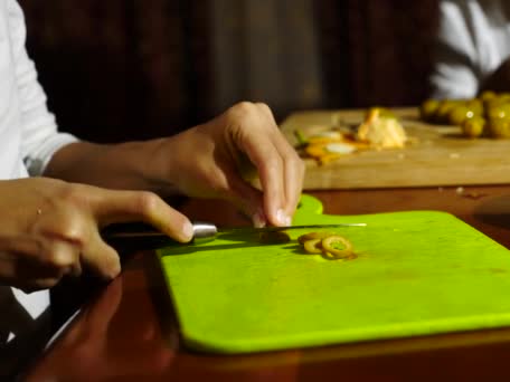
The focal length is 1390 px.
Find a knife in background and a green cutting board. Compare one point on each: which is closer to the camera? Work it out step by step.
Knife in background: pixel (200, 232), depth ≈ 104.4 cm
Green cutting board: pixel (357, 289), depth ≈ 94.4 cm
Depths: 94.4 < 104.4
Closer: green cutting board
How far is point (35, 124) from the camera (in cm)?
138.2
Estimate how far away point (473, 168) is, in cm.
129.8
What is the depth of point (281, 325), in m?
0.895
